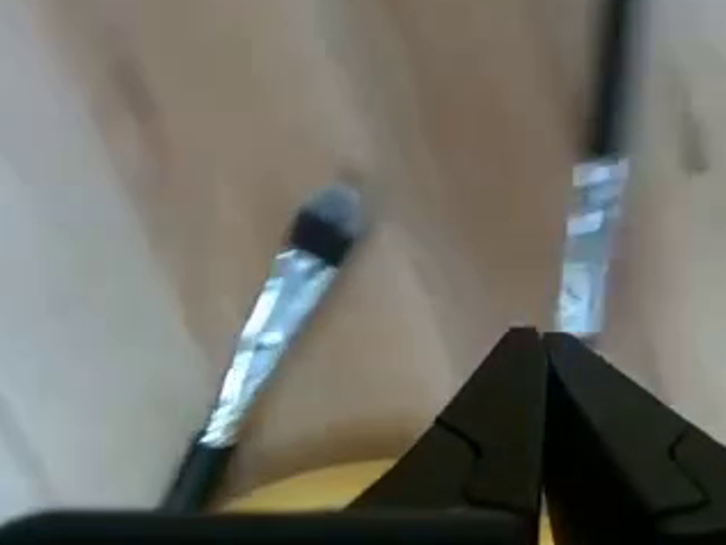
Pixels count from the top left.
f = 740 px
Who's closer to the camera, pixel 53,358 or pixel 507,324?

pixel 507,324

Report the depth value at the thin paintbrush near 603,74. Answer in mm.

approximately 110mm

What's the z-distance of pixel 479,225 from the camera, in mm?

approximately 123mm

